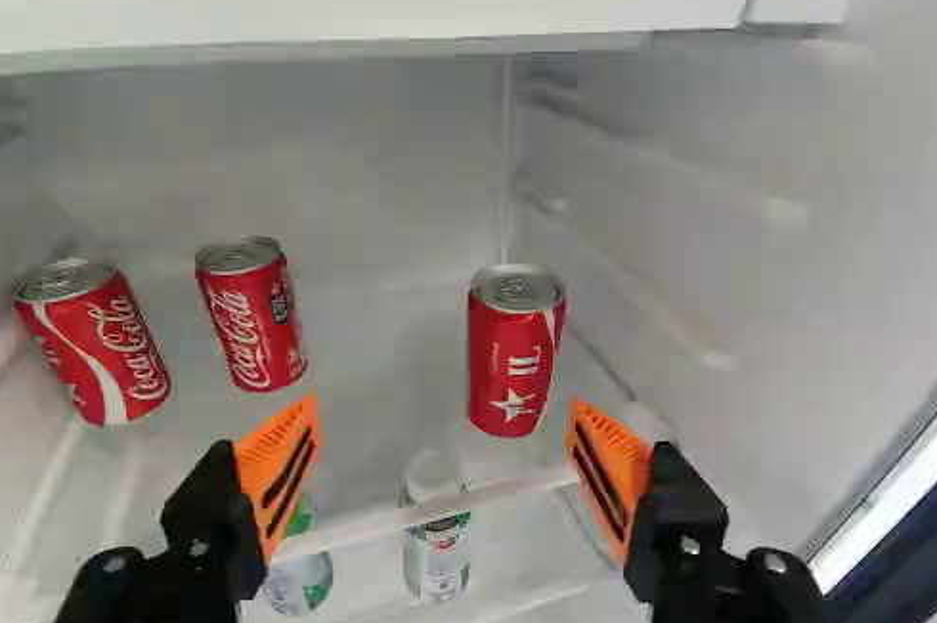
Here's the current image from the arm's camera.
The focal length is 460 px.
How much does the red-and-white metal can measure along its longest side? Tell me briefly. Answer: It's 0.112 metres long.
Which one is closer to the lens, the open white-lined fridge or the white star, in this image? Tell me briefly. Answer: Closer: the white star
